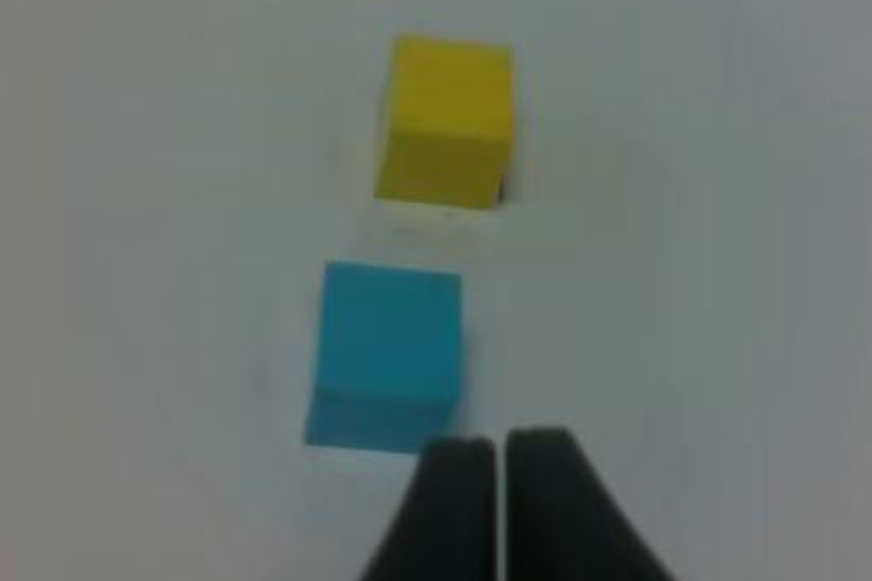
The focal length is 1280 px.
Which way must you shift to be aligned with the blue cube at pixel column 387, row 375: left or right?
left

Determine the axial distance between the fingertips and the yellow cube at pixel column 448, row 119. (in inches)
11.2 in

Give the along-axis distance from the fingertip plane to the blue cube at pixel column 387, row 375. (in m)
0.205 m

